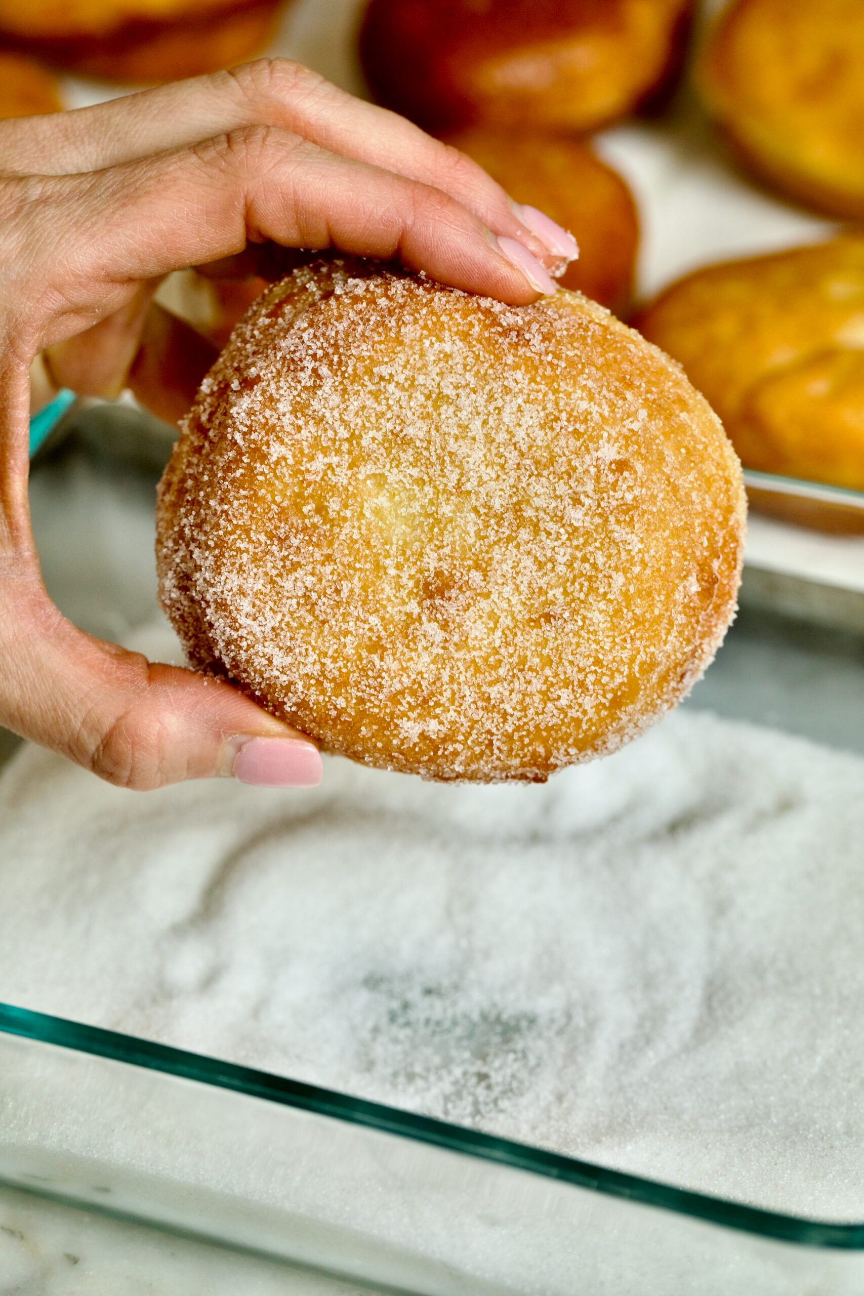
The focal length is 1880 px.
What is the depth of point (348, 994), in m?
0.37
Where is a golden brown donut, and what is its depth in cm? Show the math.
Pixel: (447, 526)
Opposite edges: (172, 459), (732, 589)
Size in the image = sqrt((732 - 172)^2 + (589 - 459)^2) = 575 px
Physical size ≈ 9.2 cm
Depth = focal length * physical size / size in the image = 1880 * 9.2 / 575 = 30.1 cm
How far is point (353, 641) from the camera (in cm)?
29.9
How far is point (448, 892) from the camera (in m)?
0.39
